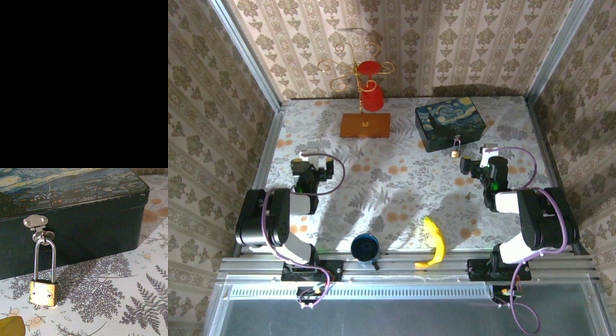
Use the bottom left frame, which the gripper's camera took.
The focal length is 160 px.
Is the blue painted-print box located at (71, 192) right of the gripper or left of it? I'd say left.
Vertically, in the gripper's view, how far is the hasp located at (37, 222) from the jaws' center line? Approximately 4 cm up.
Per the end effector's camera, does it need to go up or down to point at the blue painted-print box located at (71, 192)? In the picture, up.
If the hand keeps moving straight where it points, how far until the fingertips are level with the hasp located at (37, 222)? Around 9 cm forward.
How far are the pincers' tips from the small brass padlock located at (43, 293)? 10 cm in a straight line.
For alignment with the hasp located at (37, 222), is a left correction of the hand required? yes
